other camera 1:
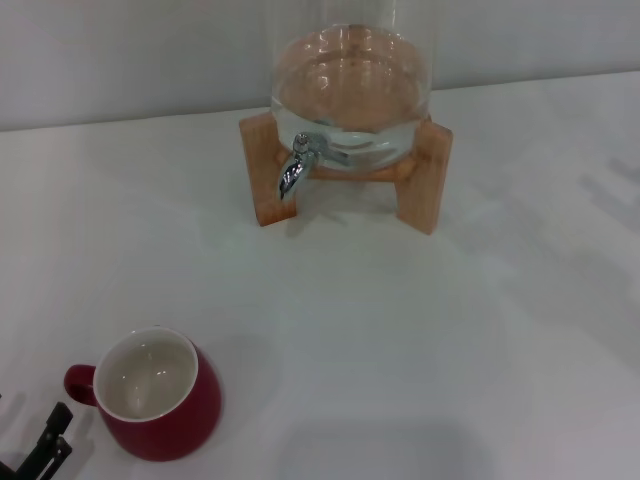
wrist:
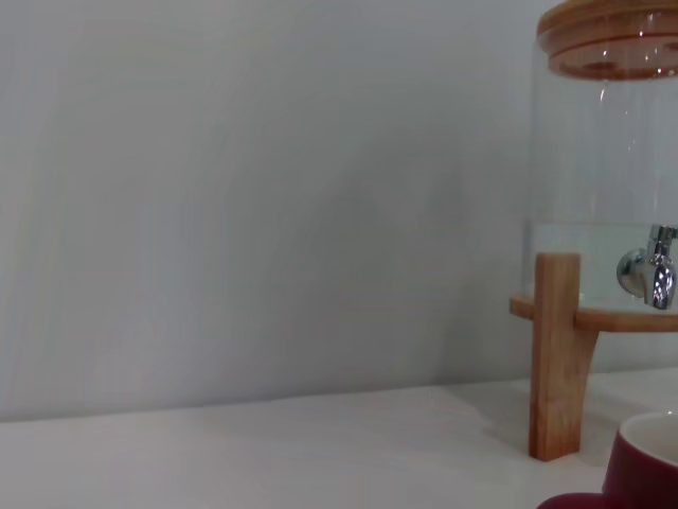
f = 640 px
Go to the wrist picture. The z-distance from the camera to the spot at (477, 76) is sixty-two centimetres.
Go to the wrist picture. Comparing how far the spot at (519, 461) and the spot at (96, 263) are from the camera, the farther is the spot at (96, 263).
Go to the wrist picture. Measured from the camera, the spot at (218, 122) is fifty-three centimetres away.
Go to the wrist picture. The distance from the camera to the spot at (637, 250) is forty-two centimetres.
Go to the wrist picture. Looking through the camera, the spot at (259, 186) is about fifty-five centimetres away.
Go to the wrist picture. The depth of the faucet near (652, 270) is thirty-nine centimetres.
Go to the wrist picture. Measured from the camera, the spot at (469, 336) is sixty-three centimetres away.
